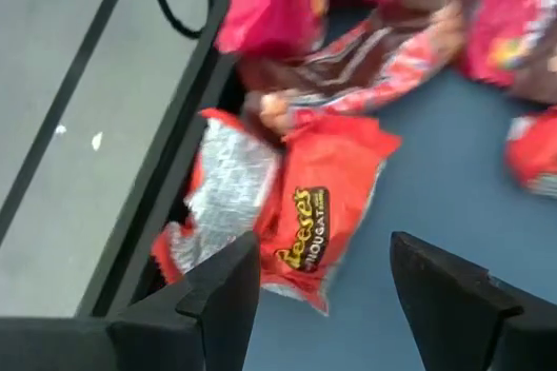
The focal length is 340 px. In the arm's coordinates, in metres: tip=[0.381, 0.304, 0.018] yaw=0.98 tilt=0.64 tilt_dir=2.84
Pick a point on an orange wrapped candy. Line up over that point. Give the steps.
Orange wrapped candy: pixel (311, 215)
Where the gripper would land: (328, 252)
Offset right in the image ~ -0.006 m
Offset up in the image ~ 0.012 m
Image right, in the arm's axes = (cos(yaw), sin(yaw)) = (cos(0.98), sin(0.98)) = (0.557, 0.830)
Image up, in the arm's axes = (-sin(yaw), cos(yaw)) = (-0.830, 0.557)
Move = offset right * image right + offset up * image up = -0.006 * (0.557, 0.830) + 0.012 * (-0.830, 0.557) = (-0.013, 0.002) m
Goal = tip + move = (0.381, 0.304) + (-0.013, 0.002) = (0.368, 0.306) m
Length of the move = sqrt((-0.013)**2 + 0.002**2) = 0.013 m
Lined up before moving (within 0.02 m)? 0.013 < 0.02, so yes
